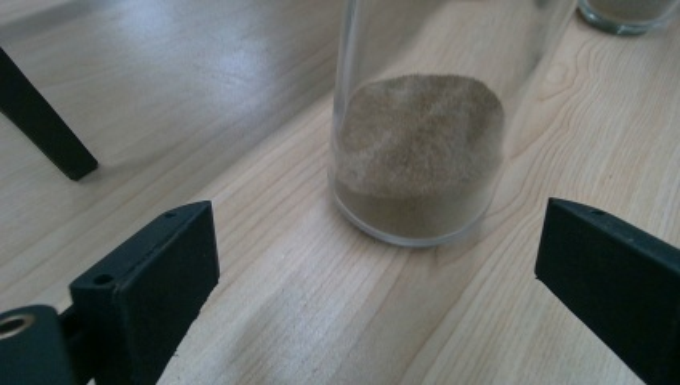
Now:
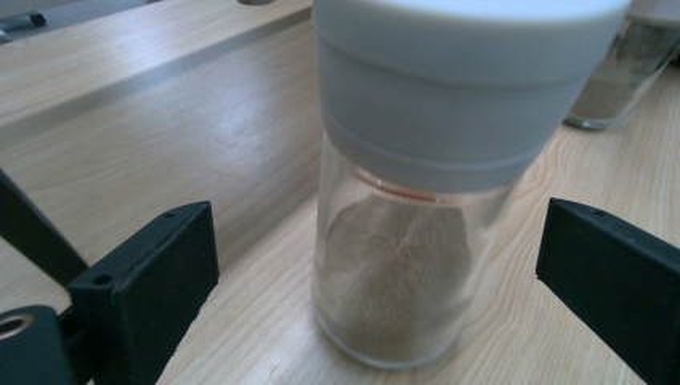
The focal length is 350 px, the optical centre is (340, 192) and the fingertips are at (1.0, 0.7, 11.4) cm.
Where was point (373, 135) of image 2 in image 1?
out of view
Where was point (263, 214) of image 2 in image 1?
[273, 111]
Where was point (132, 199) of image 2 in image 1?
[133, 99]
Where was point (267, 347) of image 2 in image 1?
[281, 231]
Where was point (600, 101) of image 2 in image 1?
[641, 2]
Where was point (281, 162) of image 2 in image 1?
[291, 64]
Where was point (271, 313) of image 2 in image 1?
[285, 201]
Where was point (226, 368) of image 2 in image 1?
[241, 250]
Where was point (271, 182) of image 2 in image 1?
[281, 82]
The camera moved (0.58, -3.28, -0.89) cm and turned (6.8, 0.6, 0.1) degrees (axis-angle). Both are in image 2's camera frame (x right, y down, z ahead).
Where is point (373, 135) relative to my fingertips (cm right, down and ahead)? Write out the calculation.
In image 1: out of view, so can't triangulate
Depth ≈ 7.9 cm
Right of the camera = (x − centre x) × depth / focal length = (373 − 340) × 7.9 / 350 = 0.7 cm
Down from the camera = (y − centre y) × depth / focal length = (135 − 192) × 7.9 / 350 = -1.3 cm
From the fingertips = (right, down, depth) − fingertips = (0.7, -1.3, 7.9) − (1.0, 0.7, 11.4) = (-0.3, -2.0, -3.5) cm
If I closed now, would that point be between the fingertips? no
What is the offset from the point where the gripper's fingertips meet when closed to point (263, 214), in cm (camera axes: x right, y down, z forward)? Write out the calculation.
In image 1: (273, 111)
Lens distortion: small
Corrected for the turn = (273, 111) rotated by (-6.8, -0.6, -0.1) degrees = (270, 154)
Shift in y = 154 − 214 = -60 px
Pixels from centre = 154 − 192 = -38 px
Depth = (focal length × move down − pixels from centre × move ahead) / shift = (350 × (-3.28) − (-38) × (-0.89)) / (-60) = (-1148 − 33.82) / (-60) = -1181.82 / (-60) = 19.7 cm
Right of the camera = (x − centre x) × depth / focal length = (263 − 340) × 19.7 / 350 = -4.3 cm
Down from the camera = (y − centre y) × depth / focal length = (214 − 192) × 19.7 / 350 = 1.2 cm
From the fingertips = (right, down, depth) − fingertips = (-4.3, 1.2, 19.7) − (1.0, 0.7, 11.4) = (-5.3, 0.5, 8.3) cm
If I closed now, would that point be between the fingertips? no
